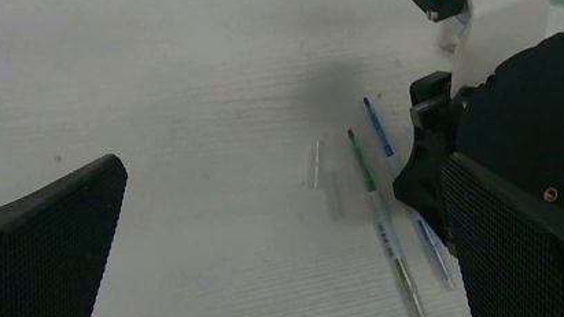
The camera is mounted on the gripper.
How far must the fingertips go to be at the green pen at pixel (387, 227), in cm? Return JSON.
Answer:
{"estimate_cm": 23.7}
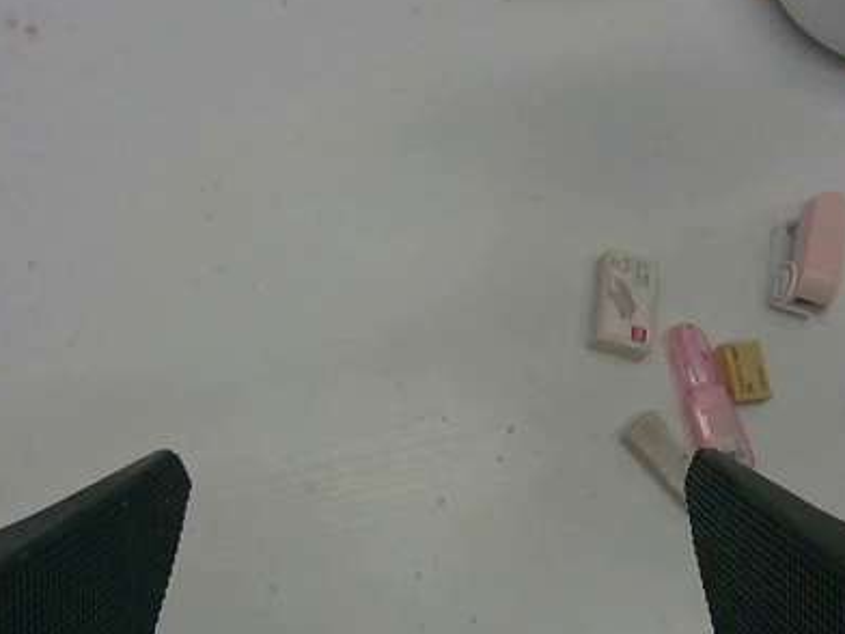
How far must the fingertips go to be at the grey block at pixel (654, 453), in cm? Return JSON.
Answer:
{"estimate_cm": 29.1}
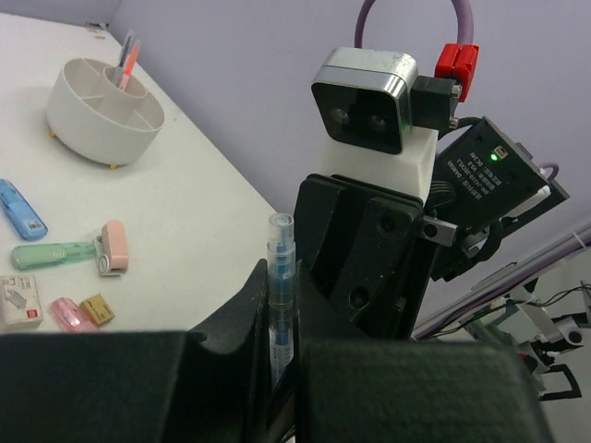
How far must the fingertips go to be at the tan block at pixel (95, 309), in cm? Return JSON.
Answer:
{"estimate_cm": 34.0}
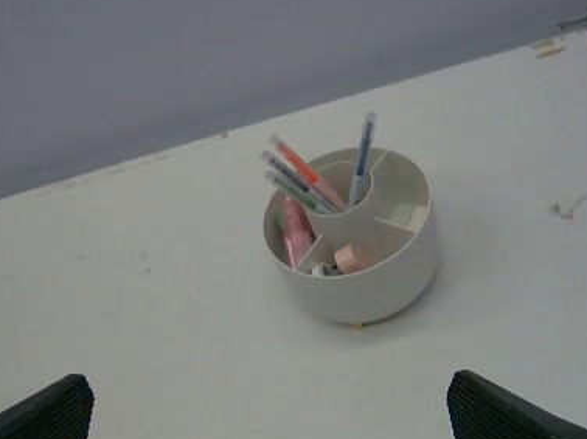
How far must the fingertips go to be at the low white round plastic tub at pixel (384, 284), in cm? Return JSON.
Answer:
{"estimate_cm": 35.7}
